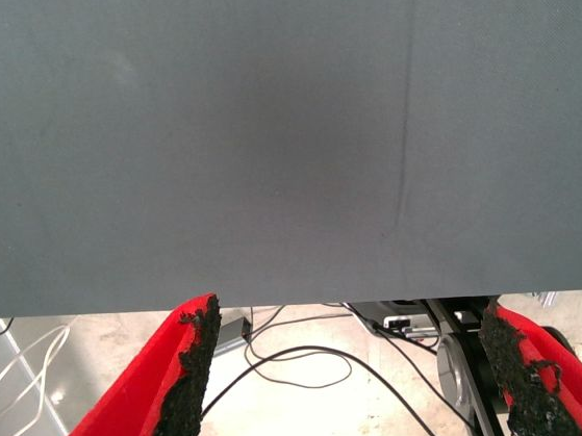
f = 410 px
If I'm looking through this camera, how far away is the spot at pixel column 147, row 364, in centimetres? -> 7.3 cm
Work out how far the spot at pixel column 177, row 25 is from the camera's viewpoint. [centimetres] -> 23.5 cm
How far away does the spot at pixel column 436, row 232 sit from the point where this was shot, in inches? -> 11.8 in
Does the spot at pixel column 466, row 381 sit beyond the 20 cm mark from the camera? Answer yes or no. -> yes
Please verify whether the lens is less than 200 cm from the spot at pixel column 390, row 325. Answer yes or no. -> yes
